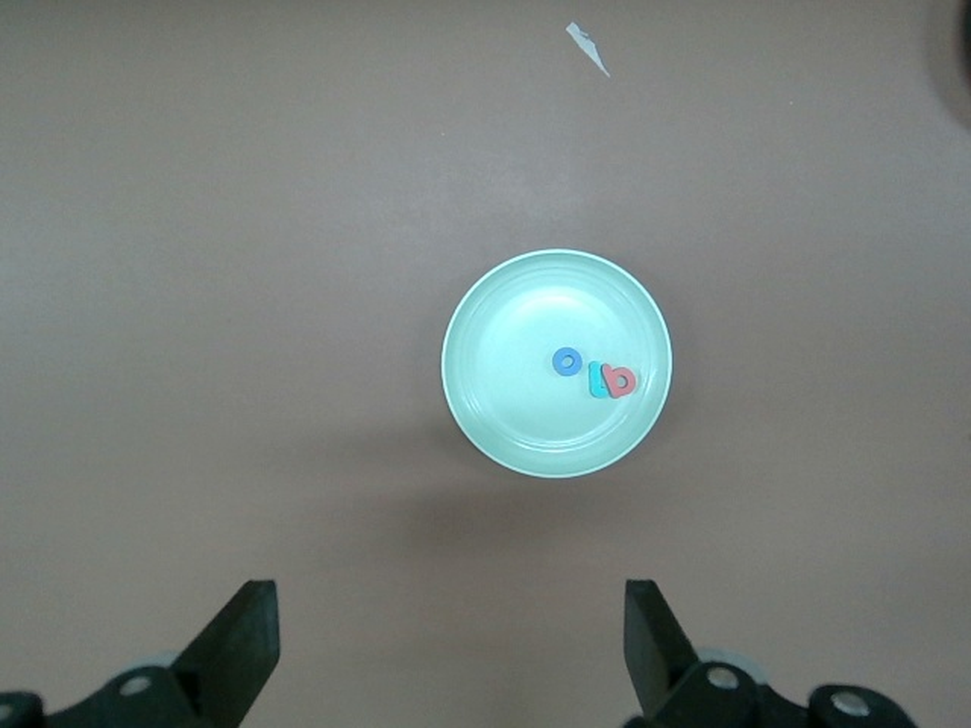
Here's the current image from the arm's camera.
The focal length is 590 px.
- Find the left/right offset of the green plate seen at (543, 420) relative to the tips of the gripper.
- Right by 5.8 cm.
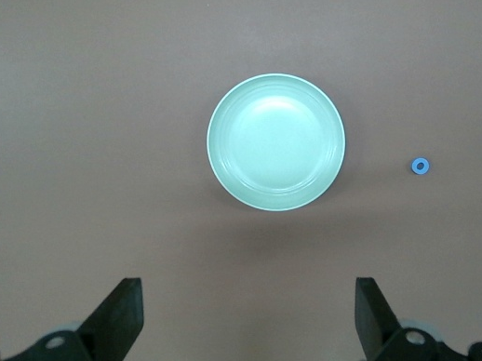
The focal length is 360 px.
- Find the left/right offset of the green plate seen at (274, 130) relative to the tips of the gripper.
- Right by 1.3 cm.
